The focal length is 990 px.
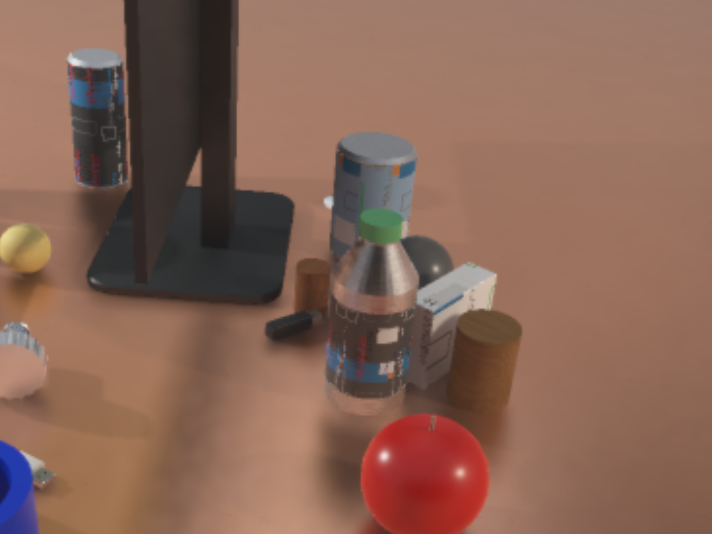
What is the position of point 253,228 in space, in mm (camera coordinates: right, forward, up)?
(-100, 970, 37)

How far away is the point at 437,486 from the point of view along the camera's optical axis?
57.8 cm

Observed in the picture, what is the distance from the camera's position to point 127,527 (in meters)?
0.61

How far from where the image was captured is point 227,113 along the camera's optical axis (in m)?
0.87

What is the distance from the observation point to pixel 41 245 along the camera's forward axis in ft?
2.83

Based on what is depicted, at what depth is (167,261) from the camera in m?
0.90

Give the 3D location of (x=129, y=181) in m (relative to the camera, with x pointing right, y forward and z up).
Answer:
(-0.240, 1.067, 0.090)

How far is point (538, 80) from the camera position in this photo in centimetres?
151.3

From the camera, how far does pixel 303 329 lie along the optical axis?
827mm

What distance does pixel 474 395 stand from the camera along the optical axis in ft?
2.43

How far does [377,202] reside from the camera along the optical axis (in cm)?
90.3

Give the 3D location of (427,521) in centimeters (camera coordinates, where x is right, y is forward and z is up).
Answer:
(4.3, 58.3, -15.1)
